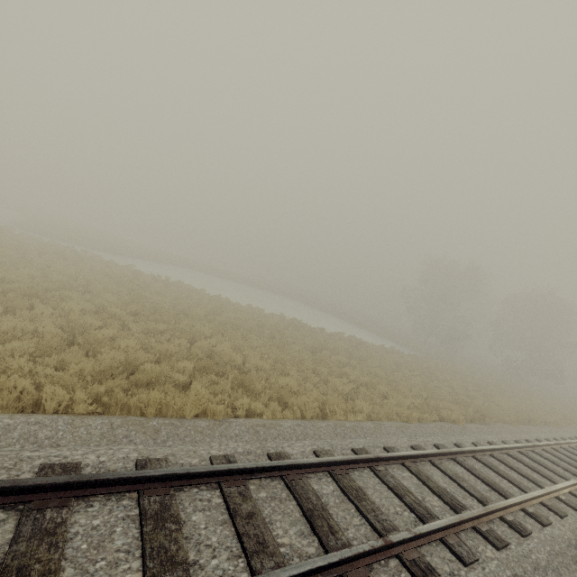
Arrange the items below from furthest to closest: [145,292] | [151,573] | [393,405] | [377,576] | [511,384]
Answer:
1. [511,384]
2. [145,292]
3. [393,405]
4. [377,576]
5. [151,573]

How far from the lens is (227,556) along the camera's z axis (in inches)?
127

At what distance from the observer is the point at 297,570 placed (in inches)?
122

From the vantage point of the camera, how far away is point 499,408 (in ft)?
56.7

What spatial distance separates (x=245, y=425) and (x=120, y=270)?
16.9 metres

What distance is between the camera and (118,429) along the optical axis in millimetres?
4824

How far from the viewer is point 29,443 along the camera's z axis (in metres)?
4.00

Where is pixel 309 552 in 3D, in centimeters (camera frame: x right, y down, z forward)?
(27, 331, 362)

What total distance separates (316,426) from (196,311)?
10496mm

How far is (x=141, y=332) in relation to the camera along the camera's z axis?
1072 centimetres

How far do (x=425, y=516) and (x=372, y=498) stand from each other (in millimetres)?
902

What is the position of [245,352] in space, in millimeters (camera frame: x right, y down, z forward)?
(-1701, 2525, 11461)

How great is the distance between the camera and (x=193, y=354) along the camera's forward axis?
9508 mm

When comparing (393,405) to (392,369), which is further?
(392,369)

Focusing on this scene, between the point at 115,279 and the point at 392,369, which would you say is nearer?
the point at 115,279

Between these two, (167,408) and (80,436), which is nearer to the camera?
(80,436)

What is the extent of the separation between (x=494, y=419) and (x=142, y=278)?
21557 millimetres

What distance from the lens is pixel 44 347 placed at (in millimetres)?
6926

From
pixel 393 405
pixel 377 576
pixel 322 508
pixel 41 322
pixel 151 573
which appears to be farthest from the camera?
pixel 393 405

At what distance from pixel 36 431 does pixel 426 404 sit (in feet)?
42.9

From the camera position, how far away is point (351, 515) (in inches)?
176

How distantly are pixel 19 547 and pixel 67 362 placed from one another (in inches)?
192
